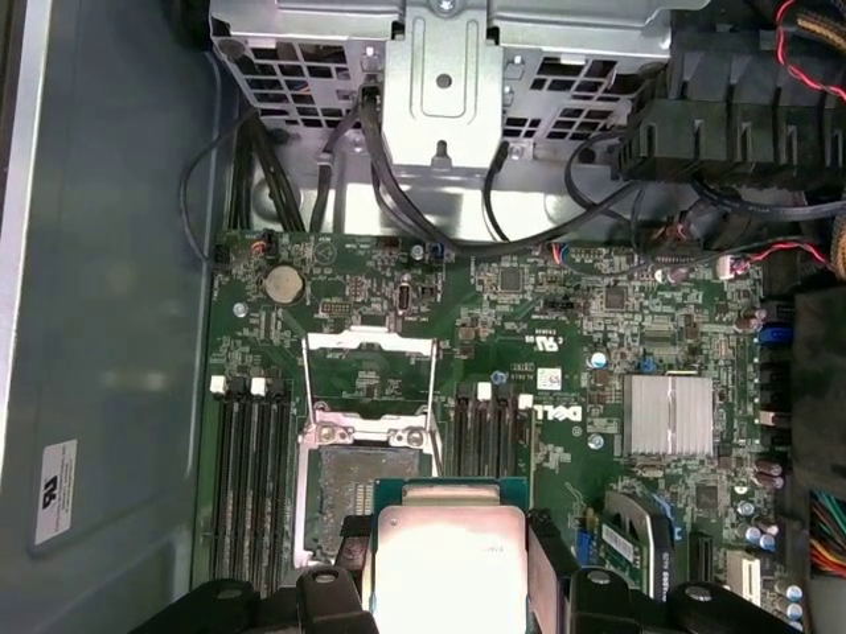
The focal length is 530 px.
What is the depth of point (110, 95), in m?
0.187
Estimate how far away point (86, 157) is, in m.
0.174
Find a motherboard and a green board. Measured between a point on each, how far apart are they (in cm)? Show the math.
Motherboard: pixel (372, 359), depth: about 28.2 cm
Green board: pixel (516, 320), depth: about 28.7 cm
Offset across the image: about 8.1 cm
Depth offset = 28.7 - 28.2 = 0.5 cm
Total distance = sqrt(offset across the image^2 + depth offset^2) = sqrt(8.1^2 + 0.5^2) = 8.1 cm
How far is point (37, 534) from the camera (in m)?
0.160
